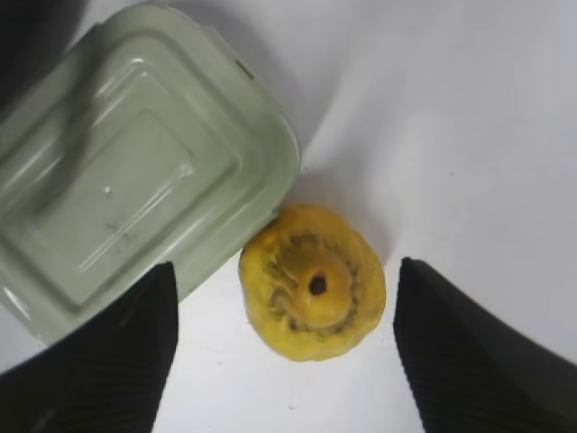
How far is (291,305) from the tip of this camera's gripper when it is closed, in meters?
0.048

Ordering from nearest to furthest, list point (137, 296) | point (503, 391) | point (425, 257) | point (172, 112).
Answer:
point (503, 391) → point (137, 296) → point (172, 112) → point (425, 257)

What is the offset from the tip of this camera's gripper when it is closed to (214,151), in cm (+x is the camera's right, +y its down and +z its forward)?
(-3.0, -4.6, 6.0)

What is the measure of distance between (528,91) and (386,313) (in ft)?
0.455

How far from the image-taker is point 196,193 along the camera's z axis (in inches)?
7.25

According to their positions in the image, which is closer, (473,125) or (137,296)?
(137,296)

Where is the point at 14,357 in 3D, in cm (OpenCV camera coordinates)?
(-16.2, 9.2, 26.1)

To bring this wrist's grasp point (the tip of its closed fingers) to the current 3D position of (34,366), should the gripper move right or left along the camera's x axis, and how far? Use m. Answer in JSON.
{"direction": "left", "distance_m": 0.041}

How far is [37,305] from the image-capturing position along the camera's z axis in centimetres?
19.0

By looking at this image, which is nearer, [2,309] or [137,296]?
[137,296]

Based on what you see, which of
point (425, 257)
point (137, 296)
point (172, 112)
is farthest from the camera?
point (425, 257)

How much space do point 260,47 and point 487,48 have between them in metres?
0.116

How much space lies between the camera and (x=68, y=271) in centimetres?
18.9

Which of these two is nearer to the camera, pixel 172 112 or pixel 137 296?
pixel 137 296

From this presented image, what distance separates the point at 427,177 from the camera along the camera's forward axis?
0.775 ft

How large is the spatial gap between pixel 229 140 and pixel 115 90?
0.050 m

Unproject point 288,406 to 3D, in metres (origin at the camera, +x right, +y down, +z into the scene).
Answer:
(-0.001, 0.119, 0.257)

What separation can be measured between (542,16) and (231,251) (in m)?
0.193

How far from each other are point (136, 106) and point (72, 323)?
0.323ft

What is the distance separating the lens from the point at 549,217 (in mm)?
236

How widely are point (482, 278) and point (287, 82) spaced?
0.490 ft

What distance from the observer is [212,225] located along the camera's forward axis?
0.618ft

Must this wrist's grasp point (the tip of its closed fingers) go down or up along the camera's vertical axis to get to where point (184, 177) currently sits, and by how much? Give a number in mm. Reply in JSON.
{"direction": "up", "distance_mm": 35}

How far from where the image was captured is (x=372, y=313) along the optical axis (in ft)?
0.648

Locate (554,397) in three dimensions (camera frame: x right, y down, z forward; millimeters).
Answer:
(37, 28, 63)

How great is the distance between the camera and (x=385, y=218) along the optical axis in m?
0.240

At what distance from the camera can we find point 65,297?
19.1 centimetres
